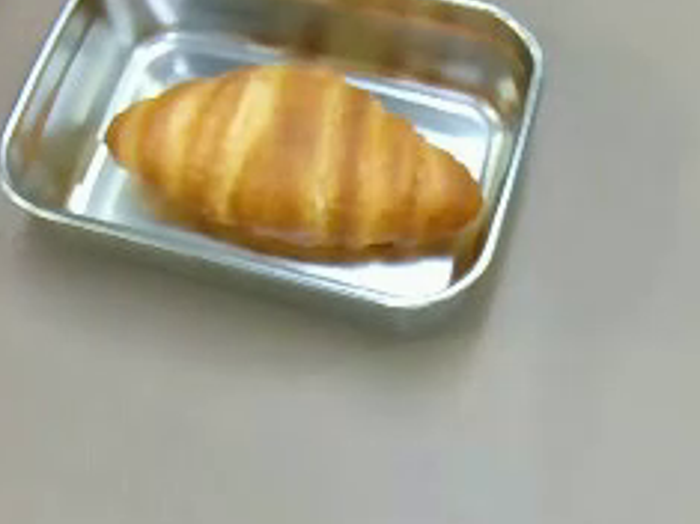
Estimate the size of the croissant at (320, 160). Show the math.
Physical span ≈ 13.0 cm
Opposite edges: (120, 160), (457, 160)
Span in pixels = 457 - 120 = 337 px
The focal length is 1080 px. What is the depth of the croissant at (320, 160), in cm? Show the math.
Distance from the camera = focal length * physical span / span in pixels = 1080 * 13.0 / 337 = 41.7 cm
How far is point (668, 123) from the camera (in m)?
0.431
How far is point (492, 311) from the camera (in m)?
0.411
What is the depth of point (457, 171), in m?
0.404
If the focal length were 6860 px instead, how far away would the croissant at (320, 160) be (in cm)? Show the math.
Distance from the camera = focal length * physical span / span in pixels = 6860 * 13.0 / 337 = 264.6 cm
